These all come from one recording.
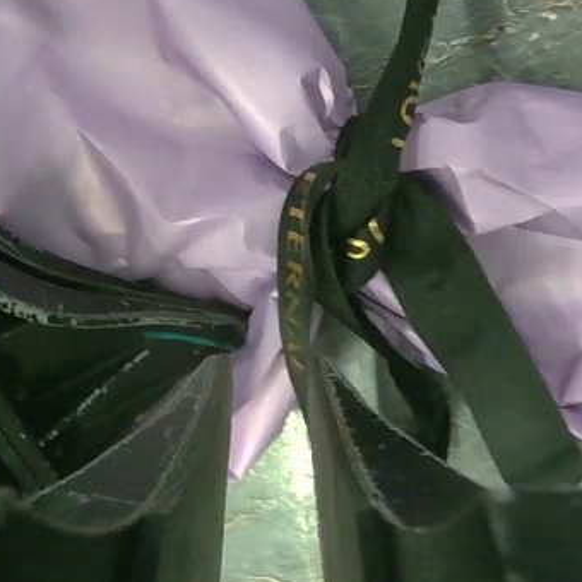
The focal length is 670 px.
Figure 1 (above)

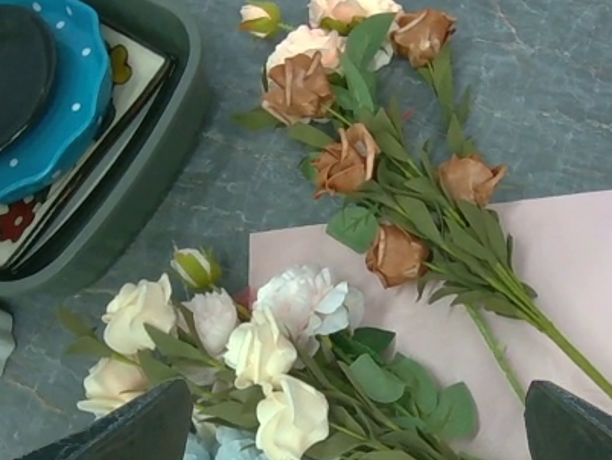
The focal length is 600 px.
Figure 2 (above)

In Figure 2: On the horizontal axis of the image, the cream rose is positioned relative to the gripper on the left.
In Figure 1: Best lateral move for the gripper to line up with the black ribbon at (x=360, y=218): right.
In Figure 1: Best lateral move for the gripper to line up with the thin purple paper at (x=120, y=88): left.
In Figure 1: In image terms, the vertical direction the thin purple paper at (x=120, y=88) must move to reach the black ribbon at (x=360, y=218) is down.
